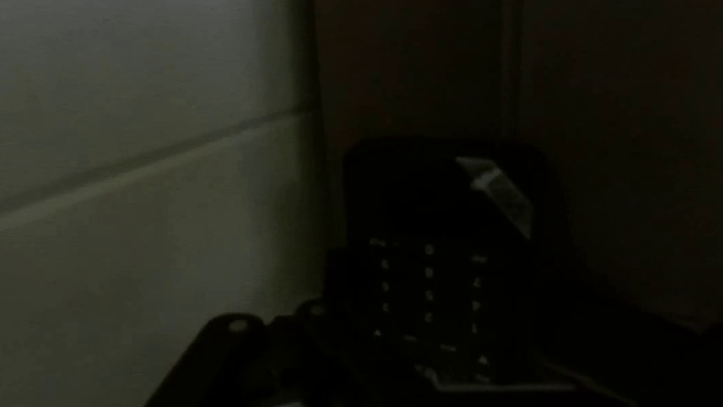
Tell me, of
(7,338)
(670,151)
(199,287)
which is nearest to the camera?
(7,338)

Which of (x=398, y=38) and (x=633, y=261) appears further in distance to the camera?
(x=398, y=38)

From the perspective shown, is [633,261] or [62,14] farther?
[633,261]

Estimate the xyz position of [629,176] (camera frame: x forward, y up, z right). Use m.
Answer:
(0.129, 0.007, 0.068)

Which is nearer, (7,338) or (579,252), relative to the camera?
(7,338)

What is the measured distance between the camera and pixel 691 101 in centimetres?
11.9

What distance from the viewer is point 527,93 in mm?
136

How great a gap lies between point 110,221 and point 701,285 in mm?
148

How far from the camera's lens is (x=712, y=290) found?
129 millimetres

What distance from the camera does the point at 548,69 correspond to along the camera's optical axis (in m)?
0.132

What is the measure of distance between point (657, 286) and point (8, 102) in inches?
6.17

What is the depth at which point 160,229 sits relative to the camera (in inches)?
5.14

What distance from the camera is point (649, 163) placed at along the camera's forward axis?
0.414 feet

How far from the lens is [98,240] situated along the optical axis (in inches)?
4.49

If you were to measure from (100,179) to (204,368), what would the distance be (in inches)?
1.98

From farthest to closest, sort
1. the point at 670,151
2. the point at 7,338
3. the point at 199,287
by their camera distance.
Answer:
the point at 199,287, the point at 670,151, the point at 7,338

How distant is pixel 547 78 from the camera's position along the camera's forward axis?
13.3cm

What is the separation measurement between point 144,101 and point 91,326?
55 mm

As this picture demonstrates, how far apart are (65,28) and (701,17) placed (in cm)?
13.8

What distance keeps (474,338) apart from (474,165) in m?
0.051

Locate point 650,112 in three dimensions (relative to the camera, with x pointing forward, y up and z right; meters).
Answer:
(0.123, 0.022, 0.070)

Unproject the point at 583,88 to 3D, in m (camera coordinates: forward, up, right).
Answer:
(0.129, 0.029, 0.056)

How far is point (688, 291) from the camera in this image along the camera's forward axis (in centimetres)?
13.1
